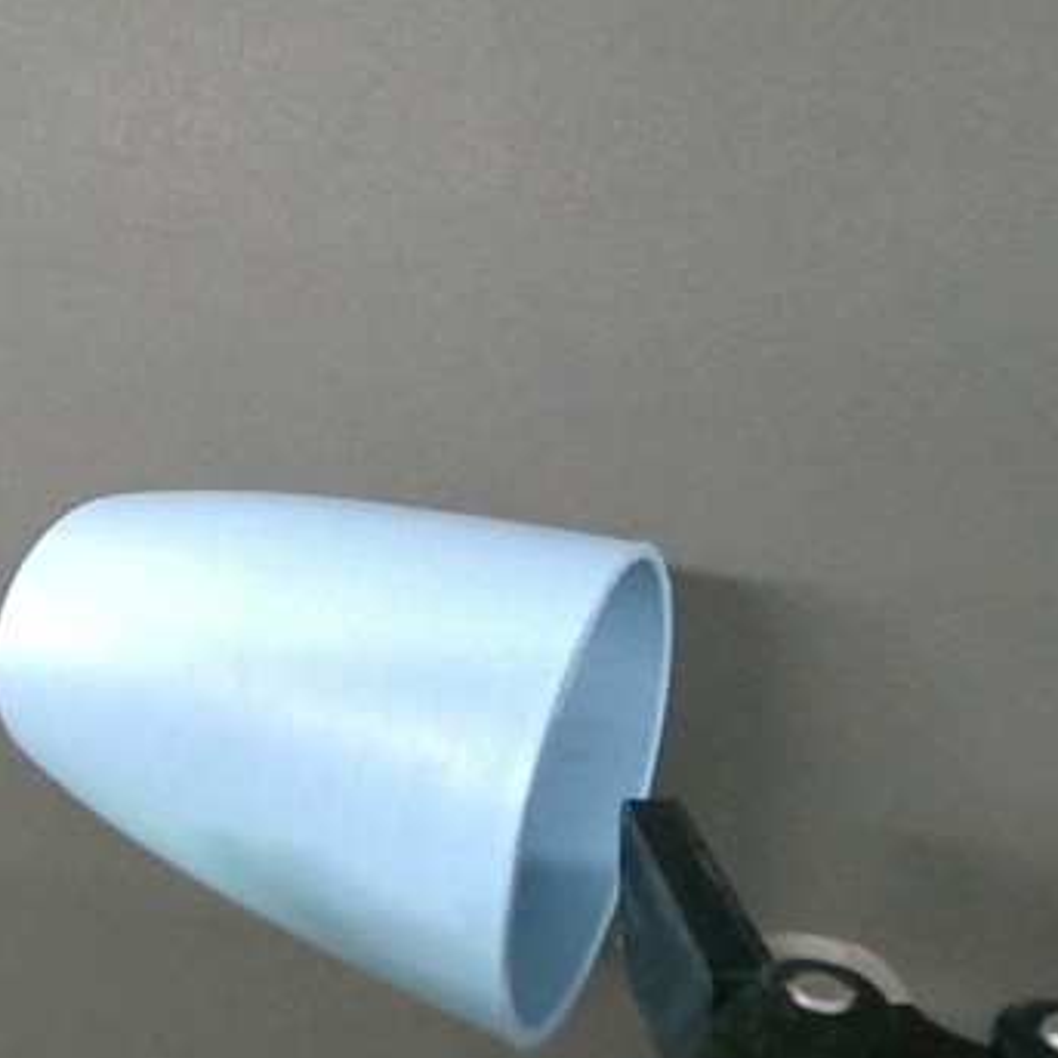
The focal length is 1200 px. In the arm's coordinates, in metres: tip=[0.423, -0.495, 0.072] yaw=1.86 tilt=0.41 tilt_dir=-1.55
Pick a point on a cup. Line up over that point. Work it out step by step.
Cup: pixel (316, 772)
Spot straight below the gripper: (296, 867)
Gap right in the image: about 0.004 m
Gap up in the image: about 0.014 m
Image right, in the arm's axes = (cos(yaw), sin(yaw)) = (cos(1.86), sin(1.86)) = (-0.285, 0.958)
Image up, in the arm's axes = (-sin(yaw), cos(yaw)) = (-0.958, -0.285)
Move = gap right * image right + gap up * image up = 0.004 * (-0.285, 0.958) + 0.014 * (-0.958, -0.285) = (-0.015, 0.000) m
Goal = tip + move = (0.423, -0.495) + (-0.015, 0.000) = (0.408, -0.495) m
Length of the move = sqrt((-0.015)^2 + 0.000^2) = 0.015 m
Lined up already (within 0.02 m)? 0.015 < 0.02, so yes
